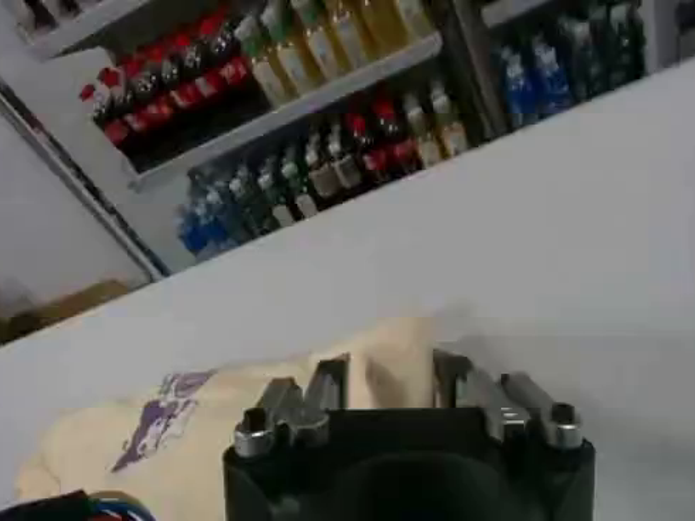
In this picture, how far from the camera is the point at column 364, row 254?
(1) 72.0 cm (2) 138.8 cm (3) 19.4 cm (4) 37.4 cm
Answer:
(4) 37.4 cm
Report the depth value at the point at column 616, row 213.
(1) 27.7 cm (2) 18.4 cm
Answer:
(1) 27.7 cm
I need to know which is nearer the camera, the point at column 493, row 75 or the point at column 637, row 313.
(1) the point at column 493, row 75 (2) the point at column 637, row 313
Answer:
(2) the point at column 637, row 313
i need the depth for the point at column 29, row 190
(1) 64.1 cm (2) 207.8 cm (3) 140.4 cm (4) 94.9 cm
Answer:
(2) 207.8 cm
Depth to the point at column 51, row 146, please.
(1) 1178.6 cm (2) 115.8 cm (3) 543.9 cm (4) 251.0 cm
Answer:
(2) 115.8 cm
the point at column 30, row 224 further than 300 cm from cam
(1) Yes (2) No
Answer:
(2) No
